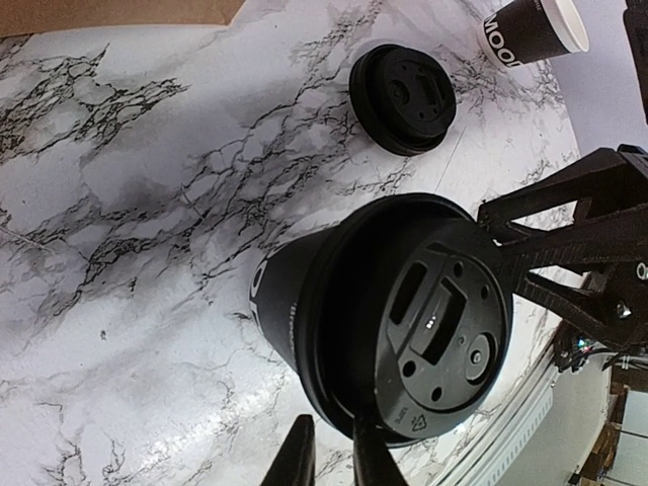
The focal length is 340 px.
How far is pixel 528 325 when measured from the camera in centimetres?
34.8

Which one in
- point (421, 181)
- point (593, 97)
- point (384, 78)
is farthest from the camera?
point (593, 97)

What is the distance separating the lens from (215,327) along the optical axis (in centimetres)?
18.0

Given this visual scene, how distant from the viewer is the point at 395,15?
9.90 inches

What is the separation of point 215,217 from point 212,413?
4.49 inches

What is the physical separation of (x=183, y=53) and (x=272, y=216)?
11.5 centimetres

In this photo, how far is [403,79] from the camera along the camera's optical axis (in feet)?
0.718

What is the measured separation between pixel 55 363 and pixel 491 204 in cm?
23.2

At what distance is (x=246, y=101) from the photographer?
0.620 ft

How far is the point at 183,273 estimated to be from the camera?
172mm

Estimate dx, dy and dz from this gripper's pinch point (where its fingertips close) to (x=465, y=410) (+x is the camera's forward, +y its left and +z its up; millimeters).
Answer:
(11, -46, -3)

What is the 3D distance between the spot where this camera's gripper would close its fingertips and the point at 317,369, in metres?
0.019

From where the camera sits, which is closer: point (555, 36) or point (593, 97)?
point (555, 36)

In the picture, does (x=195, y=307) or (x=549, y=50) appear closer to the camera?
(x=195, y=307)

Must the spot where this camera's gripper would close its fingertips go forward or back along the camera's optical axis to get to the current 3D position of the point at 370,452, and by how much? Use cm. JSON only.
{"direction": "back", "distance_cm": 2.3}

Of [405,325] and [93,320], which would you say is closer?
[405,325]

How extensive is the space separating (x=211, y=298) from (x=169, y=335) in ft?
0.103

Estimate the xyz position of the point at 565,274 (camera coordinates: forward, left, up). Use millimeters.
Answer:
(415, -341, -36)

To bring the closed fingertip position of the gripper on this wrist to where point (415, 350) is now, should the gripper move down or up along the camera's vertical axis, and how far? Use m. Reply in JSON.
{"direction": "up", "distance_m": 0.024}

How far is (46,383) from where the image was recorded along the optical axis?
13.0cm

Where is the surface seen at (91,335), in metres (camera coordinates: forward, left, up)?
(0.145, 0.125, -0.045)

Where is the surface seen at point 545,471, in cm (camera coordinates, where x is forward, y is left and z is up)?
(42.9, -37.6, -38.7)

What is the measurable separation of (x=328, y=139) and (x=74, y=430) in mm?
238

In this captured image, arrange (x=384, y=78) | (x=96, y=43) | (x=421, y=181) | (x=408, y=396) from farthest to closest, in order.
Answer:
(x=421, y=181) > (x=384, y=78) > (x=96, y=43) > (x=408, y=396)

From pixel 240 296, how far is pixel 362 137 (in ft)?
0.444

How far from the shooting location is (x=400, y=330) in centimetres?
9.1

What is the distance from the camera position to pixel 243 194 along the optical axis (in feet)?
0.620
